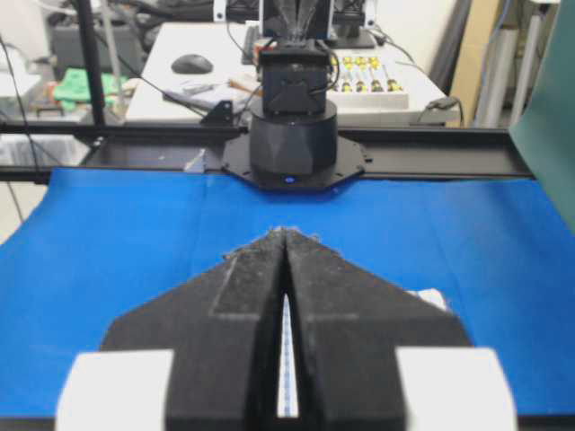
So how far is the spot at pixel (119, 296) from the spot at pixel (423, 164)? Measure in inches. 20.1 in
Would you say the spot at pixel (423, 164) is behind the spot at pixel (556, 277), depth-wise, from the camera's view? yes
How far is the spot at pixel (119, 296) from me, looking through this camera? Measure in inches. 22.6 in
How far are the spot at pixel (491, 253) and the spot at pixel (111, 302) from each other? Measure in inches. 16.7 in
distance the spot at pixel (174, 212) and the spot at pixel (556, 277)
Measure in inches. 17.6 in
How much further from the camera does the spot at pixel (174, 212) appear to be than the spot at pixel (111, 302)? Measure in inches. 6.0 in
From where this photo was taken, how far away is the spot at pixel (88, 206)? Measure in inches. 28.3 in
